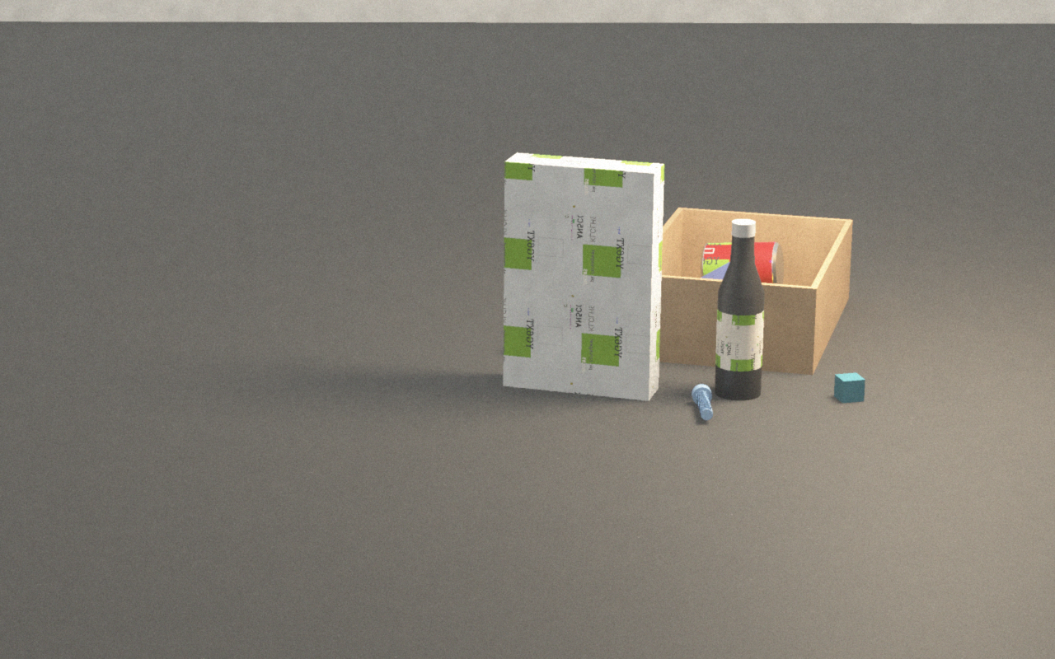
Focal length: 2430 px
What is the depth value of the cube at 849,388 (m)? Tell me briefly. From the viewpoint of this photo, the cube at 849,388 is 3.13 m away.
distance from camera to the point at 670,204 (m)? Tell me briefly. The camera sees the point at 670,204 at a depth of 4.13 m.
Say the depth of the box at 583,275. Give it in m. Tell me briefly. The box at 583,275 is at a depth of 3.11 m.
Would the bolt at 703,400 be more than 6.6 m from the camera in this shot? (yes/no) no
